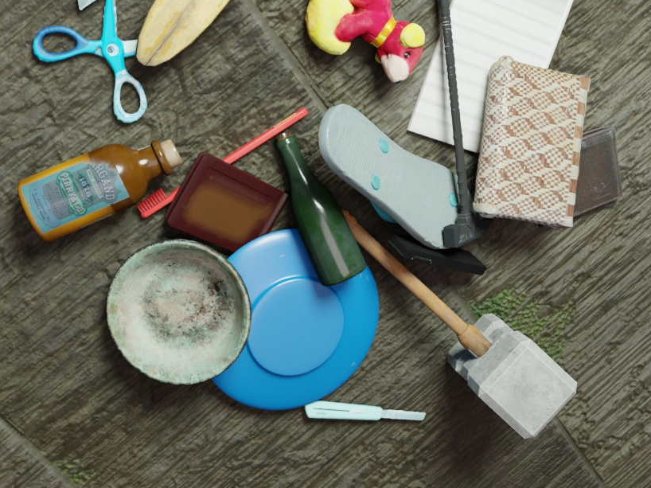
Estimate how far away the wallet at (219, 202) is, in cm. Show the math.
Opposite edges: (180, 185), (269, 231)
Actual span across the view ≈ 10.9 cm
Span in pixels = √((269 - 180)² + (231 - 185)²) = 100 px
Focal length ≈ 730 px
Depth = focal length × actual span / span in pixels = 730 × 10.9 / 100 = 79.6 cm
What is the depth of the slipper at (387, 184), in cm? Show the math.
Opposite edges: (323, 117), (455, 223)
Actual span across the view ≈ 18.6 cm
Span in pixels = √((455 - 323)² + (223 - 117)²) = 169 px
Depth = focal length × actual span / span in pixels = 730 × 18.6 / 169 = 80.3 cm
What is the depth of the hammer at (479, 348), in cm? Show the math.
Opposite edges: (343, 212), (559, 411)
Actual span across the view ≈ 34.1 cm
Span in pixels = √((559 - 343)² + (411 - 212)²) = 294 px
Depth = focal length × actual span / span in pixels = 730 × 34.1 / 294 = 84.7 cm
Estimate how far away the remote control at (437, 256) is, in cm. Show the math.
Opposite edges: (389, 244), (486, 267)
Actual span across the view ≈ 11.5 cm
Span in pixels = √((486 - 389)² + (267 - 244)²) = 100 px
Depth = focal length × actual span / span in pixels = 730 × 11.5 / 100 = 84.0 cm
